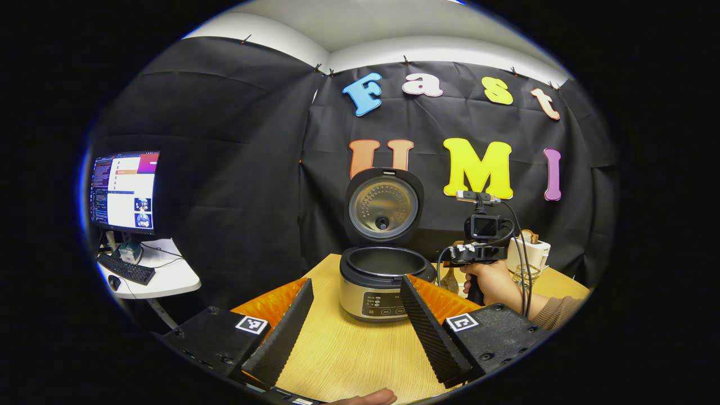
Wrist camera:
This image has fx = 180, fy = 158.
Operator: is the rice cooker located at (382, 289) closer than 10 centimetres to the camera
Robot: no
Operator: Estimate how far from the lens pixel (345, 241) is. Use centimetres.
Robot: 89.0 centimetres
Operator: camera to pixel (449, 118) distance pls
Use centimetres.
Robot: 67.3 centimetres
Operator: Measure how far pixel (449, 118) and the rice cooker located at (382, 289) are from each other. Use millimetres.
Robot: 839 millimetres
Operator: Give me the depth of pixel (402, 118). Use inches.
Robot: 30.8 inches
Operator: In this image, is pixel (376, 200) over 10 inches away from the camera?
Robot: yes
